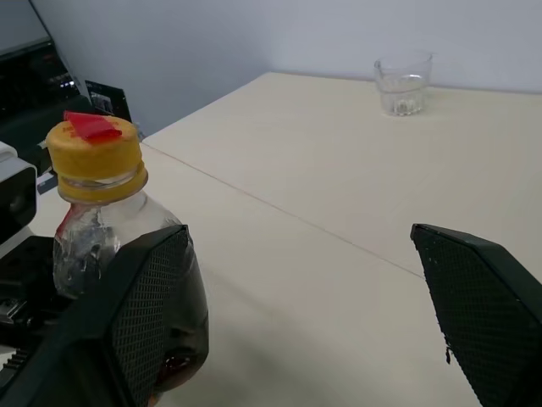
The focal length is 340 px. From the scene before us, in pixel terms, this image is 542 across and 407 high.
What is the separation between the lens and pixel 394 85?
53.5 centimetres

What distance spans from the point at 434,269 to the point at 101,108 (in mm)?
1044

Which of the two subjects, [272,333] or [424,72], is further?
[424,72]

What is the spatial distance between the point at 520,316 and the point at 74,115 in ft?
0.464

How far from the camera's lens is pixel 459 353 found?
0.079m

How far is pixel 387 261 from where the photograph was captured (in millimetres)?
326

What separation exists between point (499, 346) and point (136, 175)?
120mm

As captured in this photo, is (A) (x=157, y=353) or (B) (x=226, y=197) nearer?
(A) (x=157, y=353)

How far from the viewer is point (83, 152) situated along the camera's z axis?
11.1cm

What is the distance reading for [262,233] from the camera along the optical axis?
399 millimetres

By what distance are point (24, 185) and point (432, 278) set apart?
0.174 meters

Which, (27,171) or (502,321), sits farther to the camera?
(27,171)

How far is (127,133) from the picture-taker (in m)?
0.119

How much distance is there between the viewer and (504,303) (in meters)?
0.064

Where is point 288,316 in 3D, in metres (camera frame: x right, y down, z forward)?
(0.020, 0.101, 0.302)

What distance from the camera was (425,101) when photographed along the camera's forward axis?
54.3 centimetres

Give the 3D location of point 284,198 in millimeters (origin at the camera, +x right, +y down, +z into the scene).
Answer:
(25, -9, 445)
